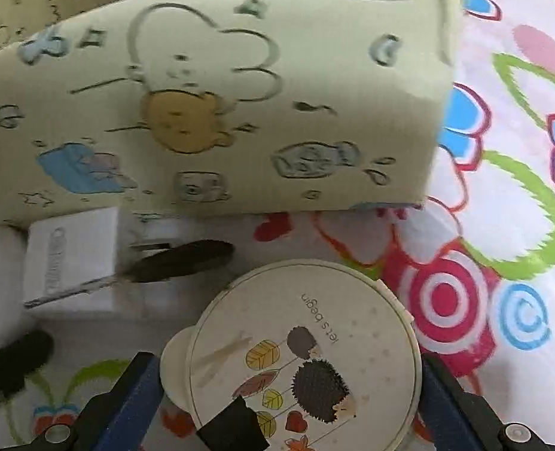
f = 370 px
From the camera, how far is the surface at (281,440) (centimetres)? 9.4 cm
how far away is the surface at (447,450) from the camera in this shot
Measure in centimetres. 7.5 cm
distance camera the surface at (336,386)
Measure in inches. 3.9 in
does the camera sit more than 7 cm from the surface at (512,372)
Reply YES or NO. YES
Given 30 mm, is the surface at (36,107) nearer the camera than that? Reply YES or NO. NO
